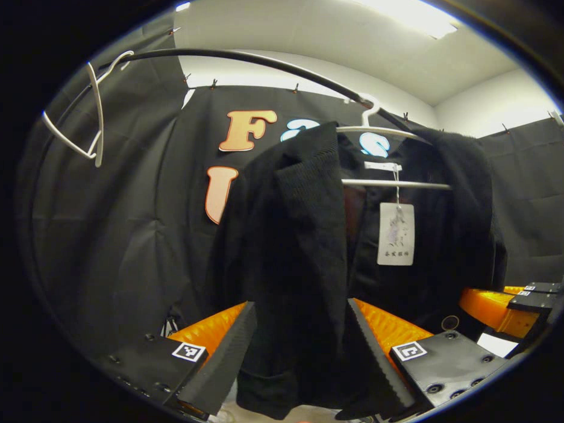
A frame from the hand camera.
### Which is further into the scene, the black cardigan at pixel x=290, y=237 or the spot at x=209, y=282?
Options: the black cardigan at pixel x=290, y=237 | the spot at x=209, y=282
the spot at x=209, y=282

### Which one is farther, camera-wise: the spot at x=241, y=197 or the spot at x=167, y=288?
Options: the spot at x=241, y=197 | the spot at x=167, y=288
the spot at x=167, y=288

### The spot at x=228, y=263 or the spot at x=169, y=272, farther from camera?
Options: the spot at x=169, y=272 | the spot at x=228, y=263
the spot at x=169, y=272

